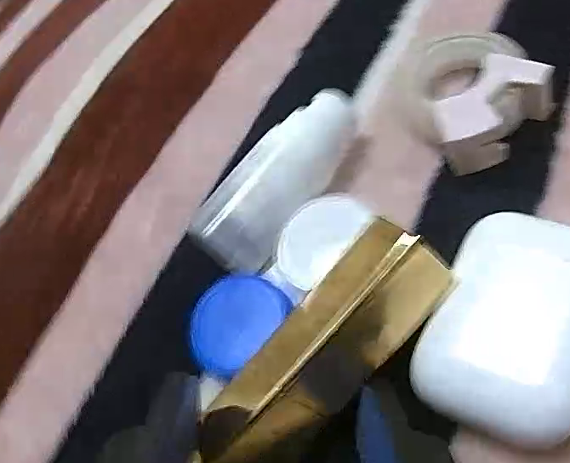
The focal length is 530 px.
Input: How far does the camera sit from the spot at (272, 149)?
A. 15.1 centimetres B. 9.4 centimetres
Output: A
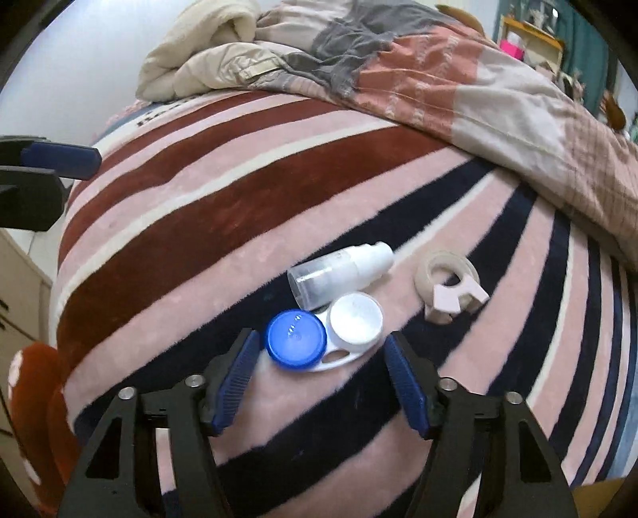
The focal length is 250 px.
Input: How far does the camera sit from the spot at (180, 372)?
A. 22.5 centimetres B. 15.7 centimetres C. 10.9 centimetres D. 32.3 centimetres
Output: C
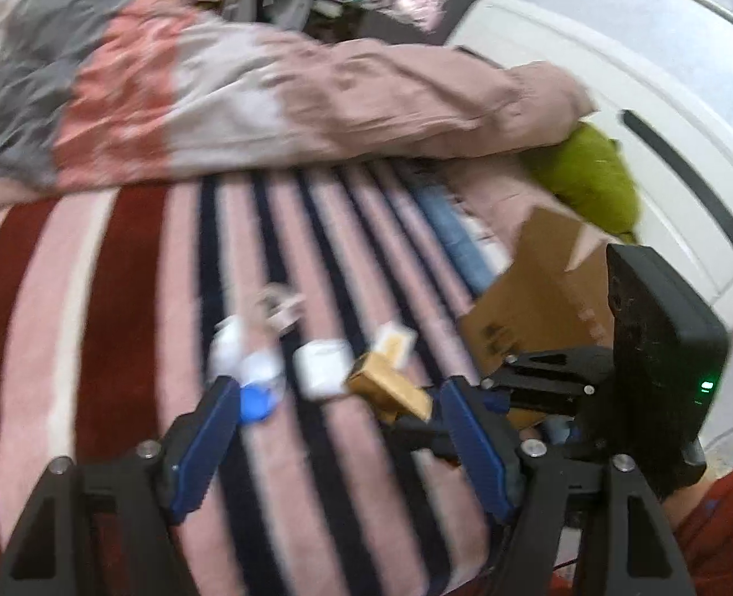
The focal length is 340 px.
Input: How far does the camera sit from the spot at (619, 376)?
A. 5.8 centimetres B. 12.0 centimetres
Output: B
